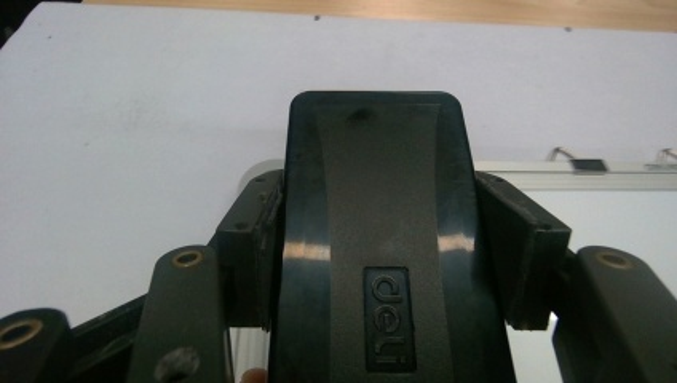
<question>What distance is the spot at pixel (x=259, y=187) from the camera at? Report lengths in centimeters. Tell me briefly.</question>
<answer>8.9 cm.</answer>
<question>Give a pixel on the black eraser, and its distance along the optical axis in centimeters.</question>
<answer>(x=376, y=240), 8.1 cm</answer>
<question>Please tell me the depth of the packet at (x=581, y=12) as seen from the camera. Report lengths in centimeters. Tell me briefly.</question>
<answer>No packet in view, so I can't say.</answer>
